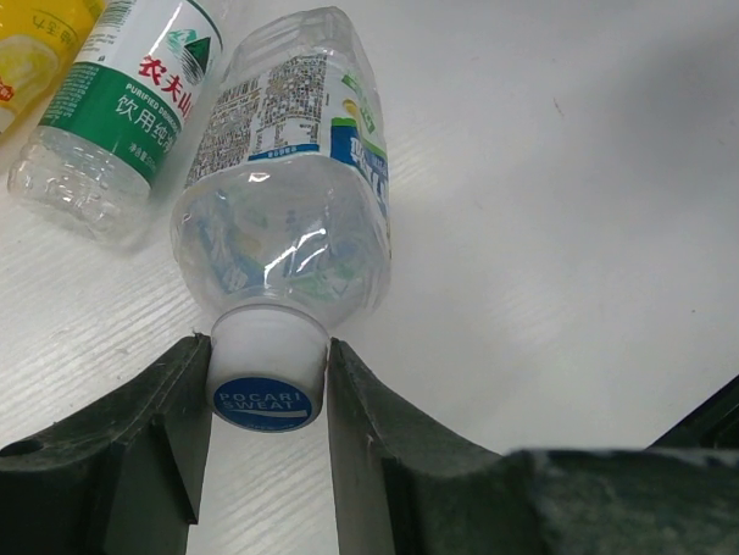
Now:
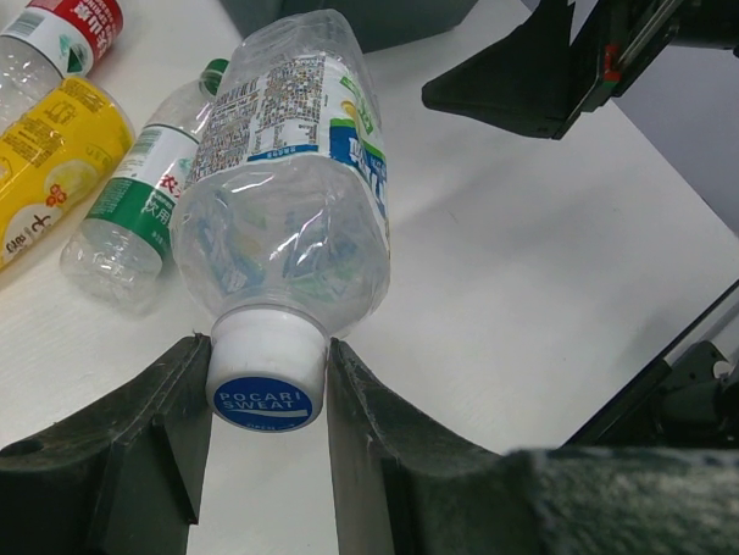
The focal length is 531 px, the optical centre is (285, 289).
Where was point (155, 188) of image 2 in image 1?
[132, 78]
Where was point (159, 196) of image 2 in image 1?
[138, 91]
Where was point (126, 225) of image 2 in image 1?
[92, 136]
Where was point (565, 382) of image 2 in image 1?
[690, 341]
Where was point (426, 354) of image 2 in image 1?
[506, 304]
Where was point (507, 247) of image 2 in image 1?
[632, 153]
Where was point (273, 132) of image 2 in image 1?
moved
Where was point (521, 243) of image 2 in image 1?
[652, 147]
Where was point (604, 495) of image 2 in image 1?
on the gripper
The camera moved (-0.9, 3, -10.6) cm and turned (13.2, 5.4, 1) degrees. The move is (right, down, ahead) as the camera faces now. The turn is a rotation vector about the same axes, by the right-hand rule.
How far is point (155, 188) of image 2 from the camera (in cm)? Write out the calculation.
Same point in image 1: (132, 78)
Lens distortion: small
Corrected for the turn = (132, 78) rotated by (-13.2, -5.4, -1) degrees = (85, 209)
Disparity in x = 85 - 155 = -70 px
Pixels from centre = 85 - 285 = -200 px
Depth = (focal length * move right - pixels from centre * move ahead) / disparity = (531 * (-0.9) - (-200) * (-10.6)) / (-70) = (-477.9 - 2120) / (-70) = -2597.9 / (-70) = 37.1 cm
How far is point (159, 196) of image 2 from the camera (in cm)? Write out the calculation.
Same point in image 1: (138, 91)
Lens distortion: small
Corrected for the turn = (138, 91) rotated by (-13.2, -5.4, -1) degrees = (90, 221)
Disparity in x = 90 - 159 = -69 px
Pixels from centre = 90 - 285 = -195 px
Depth = (focal length * move right - pixels from centre * move ahead) / disparity = (531 * (-0.9) - (-195) * (-10.6)) / (-69) = (-477.9 - 2067) / (-69) = -2544.9 / (-69) = 36.9 cm
